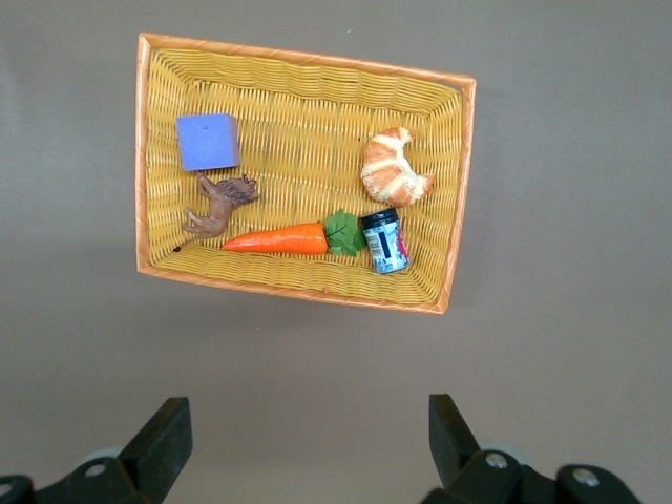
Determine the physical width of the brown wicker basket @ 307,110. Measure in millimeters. 391
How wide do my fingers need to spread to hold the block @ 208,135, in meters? 0.065
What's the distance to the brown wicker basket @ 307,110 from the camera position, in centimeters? 52.8
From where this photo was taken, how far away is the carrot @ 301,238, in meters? 0.521
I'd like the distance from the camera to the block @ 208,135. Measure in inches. 18.7
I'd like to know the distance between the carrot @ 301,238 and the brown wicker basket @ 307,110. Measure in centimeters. 16.7
